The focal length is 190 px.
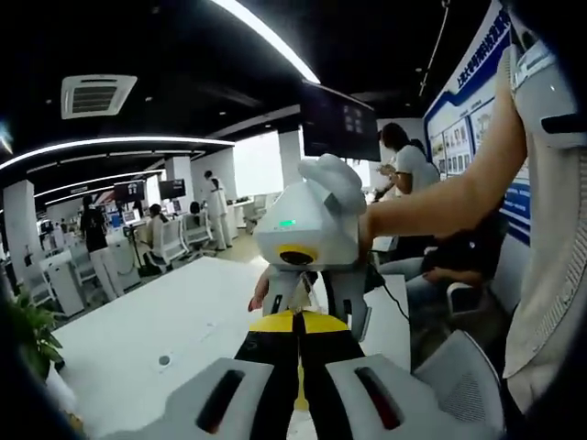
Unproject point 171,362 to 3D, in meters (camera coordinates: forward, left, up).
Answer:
(0.339, 0.350, -0.394)

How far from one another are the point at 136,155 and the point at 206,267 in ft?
18.76

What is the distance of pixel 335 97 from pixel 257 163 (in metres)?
5.05

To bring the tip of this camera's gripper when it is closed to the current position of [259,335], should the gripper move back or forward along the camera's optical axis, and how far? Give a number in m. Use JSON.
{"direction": "back", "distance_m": 0.052}

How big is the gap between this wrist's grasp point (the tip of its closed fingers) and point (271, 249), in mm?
35

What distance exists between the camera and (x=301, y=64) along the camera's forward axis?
1733mm

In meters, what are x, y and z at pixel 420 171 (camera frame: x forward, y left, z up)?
(1.221, -0.925, 0.363)

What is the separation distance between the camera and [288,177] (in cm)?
529.5

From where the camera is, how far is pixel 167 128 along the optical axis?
3481 millimetres

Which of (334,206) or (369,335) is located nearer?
(334,206)

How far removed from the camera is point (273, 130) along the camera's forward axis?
5221 millimetres

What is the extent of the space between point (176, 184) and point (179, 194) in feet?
0.68

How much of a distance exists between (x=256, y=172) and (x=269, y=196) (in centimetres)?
92.5

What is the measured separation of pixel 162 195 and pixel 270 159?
3.26m

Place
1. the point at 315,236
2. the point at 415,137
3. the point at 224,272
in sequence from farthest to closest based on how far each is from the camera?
1. the point at 415,137
2. the point at 224,272
3. the point at 315,236

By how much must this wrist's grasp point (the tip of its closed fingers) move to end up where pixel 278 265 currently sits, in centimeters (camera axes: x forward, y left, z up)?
(4.1, 1.4, 1.1)

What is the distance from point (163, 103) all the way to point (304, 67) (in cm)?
252.4

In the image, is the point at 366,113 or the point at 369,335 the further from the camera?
the point at 366,113

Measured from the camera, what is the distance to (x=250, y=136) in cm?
542.9

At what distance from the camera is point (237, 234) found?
4.72 m

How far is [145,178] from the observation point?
5305 millimetres

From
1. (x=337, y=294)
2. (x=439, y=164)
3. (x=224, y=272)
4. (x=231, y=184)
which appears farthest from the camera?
(x=231, y=184)

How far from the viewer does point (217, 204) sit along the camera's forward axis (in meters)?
3.43

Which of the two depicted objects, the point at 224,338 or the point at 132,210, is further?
the point at 132,210

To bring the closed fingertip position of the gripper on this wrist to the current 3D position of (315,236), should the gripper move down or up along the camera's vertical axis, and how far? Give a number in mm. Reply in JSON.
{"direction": "up", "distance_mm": 40}

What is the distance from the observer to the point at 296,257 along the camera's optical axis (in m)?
0.13

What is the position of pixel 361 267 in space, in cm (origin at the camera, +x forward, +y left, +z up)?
(15.6, -5.5, -4.0)
